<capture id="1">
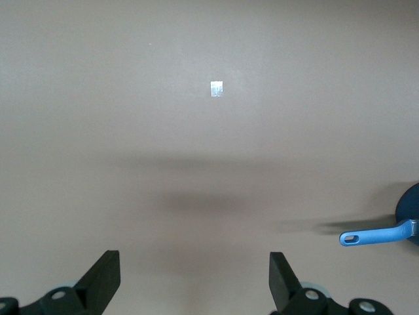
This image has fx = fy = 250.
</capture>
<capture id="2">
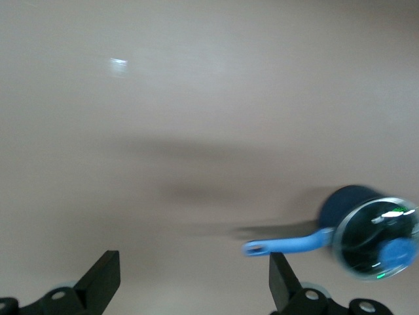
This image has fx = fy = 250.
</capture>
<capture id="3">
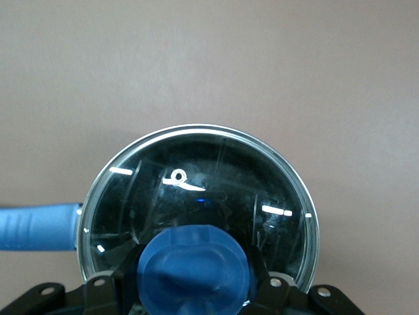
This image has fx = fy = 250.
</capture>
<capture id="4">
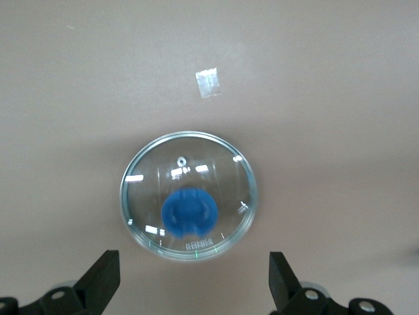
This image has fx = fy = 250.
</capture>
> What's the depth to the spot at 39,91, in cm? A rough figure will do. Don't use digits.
Twenty-eight centimetres.
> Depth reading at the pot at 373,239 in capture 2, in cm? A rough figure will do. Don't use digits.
Forty-five centimetres.
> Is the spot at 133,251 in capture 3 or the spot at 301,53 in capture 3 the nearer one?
The spot at 133,251 in capture 3.
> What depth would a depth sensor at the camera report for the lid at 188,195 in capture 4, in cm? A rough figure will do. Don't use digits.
Twenty-seven centimetres.
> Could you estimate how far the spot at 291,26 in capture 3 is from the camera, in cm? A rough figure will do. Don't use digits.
Twenty-seven centimetres.
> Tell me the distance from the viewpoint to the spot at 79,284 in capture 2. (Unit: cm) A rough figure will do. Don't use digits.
Eleven centimetres.
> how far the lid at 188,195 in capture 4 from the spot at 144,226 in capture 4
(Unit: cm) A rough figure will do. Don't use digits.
Ten centimetres.
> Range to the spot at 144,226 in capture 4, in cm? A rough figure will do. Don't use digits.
Thirty-two centimetres.
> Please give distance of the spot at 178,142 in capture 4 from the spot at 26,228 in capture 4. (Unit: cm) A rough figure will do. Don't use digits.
Twenty-two centimetres.
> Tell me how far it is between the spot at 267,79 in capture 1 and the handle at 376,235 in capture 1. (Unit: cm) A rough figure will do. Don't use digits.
Thirty-seven centimetres.
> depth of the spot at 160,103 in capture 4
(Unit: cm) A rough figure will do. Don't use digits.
Thirty centimetres.
